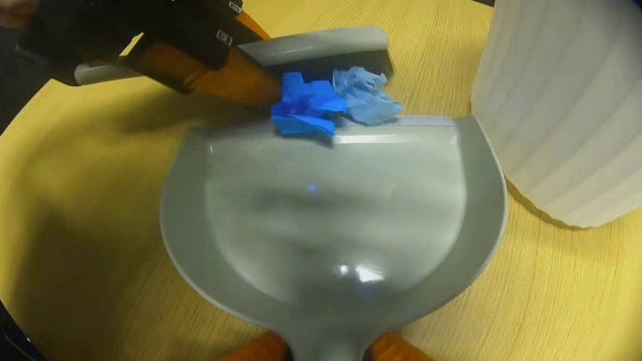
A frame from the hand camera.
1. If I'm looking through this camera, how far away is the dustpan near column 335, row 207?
roughly 17.4cm
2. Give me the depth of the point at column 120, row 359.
roughly 13.9cm
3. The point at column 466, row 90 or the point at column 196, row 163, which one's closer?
the point at column 196, row 163
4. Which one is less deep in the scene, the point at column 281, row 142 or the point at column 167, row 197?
the point at column 167, row 197
